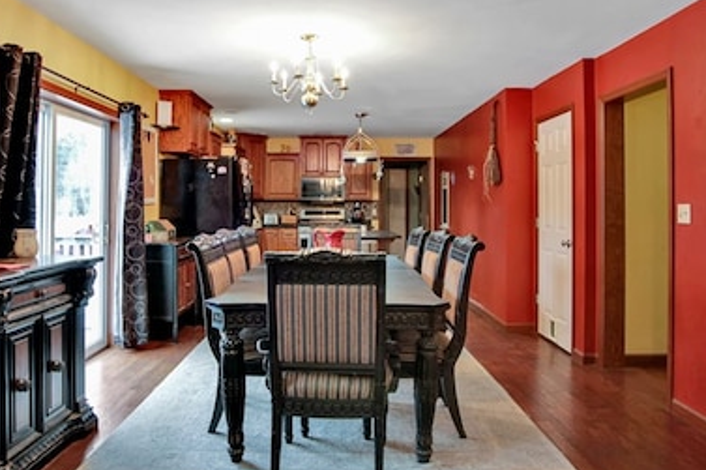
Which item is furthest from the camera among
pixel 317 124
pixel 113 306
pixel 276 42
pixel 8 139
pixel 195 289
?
pixel 317 124

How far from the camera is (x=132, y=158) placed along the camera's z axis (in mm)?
4607

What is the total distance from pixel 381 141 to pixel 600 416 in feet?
21.4

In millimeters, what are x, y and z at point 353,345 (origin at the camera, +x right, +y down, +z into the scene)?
(-3, 447, 2271)

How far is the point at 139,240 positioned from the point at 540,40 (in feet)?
11.3

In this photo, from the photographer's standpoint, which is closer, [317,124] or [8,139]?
[8,139]

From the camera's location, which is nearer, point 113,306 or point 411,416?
point 411,416

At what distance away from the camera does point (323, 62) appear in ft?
14.8

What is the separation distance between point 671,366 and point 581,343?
1042mm

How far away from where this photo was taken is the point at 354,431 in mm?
2998

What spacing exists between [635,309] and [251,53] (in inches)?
138

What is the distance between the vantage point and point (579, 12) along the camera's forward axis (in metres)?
3.38

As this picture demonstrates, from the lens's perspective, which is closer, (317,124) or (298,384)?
(298,384)

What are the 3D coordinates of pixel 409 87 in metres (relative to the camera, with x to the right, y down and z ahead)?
(0.54, -1.44, 5.48)

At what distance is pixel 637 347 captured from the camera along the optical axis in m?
4.41

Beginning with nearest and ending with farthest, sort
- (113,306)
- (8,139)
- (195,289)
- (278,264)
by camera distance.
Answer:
1. (278,264)
2. (8,139)
3. (113,306)
4. (195,289)

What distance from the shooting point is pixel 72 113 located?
412cm

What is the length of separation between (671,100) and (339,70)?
2.03 meters

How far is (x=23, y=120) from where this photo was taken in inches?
120

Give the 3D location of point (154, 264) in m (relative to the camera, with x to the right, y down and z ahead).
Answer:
(-1.82, 0.28, 5.06)

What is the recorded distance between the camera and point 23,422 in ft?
7.79

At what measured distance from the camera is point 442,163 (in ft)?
28.7

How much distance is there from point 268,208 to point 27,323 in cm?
669
